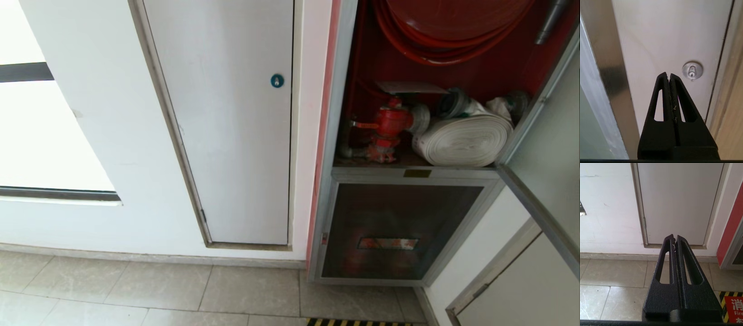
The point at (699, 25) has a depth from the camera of 29.6 centimeters.
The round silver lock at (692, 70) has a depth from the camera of 35.9 centimeters.
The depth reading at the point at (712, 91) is 38.2 centimeters.
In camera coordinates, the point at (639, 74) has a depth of 41.6 centimeters.
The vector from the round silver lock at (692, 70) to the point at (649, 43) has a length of 12.2 centimeters.
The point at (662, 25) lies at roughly 31.6 centimeters from the camera.
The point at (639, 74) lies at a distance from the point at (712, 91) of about 20.0 centimeters.
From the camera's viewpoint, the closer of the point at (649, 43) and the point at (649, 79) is the point at (649, 43).
